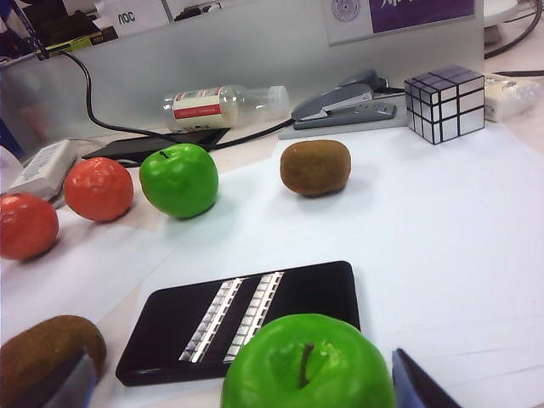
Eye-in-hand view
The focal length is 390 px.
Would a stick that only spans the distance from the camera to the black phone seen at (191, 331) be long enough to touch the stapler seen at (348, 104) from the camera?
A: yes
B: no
B
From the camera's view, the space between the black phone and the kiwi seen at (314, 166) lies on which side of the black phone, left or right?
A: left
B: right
B
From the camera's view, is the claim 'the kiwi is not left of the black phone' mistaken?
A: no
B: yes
A
